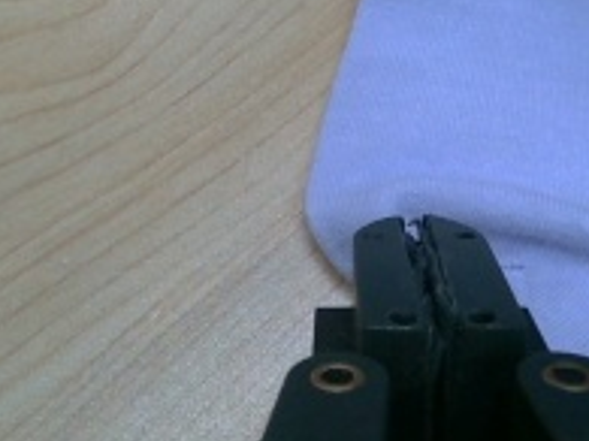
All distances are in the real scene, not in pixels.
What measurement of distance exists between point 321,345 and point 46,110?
79 mm

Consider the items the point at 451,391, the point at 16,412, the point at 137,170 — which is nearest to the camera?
the point at 451,391

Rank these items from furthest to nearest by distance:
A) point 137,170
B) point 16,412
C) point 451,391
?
point 137,170 → point 16,412 → point 451,391

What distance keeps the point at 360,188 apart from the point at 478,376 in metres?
0.04

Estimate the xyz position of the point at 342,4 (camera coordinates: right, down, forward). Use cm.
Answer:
(1.1, -4.8, 14.5)

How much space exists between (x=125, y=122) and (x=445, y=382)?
0.08m

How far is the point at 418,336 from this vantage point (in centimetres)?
7.4

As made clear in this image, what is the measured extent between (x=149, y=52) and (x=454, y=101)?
6.3cm

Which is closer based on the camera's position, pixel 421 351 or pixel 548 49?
pixel 421 351

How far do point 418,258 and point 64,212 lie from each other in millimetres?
65

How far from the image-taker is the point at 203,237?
0.12m

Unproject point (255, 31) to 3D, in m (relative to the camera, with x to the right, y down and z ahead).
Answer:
(-0.008, -0.040, 0.141)

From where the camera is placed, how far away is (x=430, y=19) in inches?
5.30

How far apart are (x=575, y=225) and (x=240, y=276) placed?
5.6 centimetres

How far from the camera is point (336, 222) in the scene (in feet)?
0.35

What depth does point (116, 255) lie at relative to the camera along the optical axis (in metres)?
0.12

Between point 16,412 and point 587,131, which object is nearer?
point 16,412

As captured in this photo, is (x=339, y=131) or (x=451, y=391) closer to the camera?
(x=451, y=391)

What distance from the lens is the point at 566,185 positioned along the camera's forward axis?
0.361ft

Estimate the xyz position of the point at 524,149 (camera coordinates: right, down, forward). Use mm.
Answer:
(42, -13, 116)

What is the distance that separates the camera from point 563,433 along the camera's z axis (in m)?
0.06

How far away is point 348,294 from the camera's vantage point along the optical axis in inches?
4.26

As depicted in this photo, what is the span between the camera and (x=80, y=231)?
0.12 m
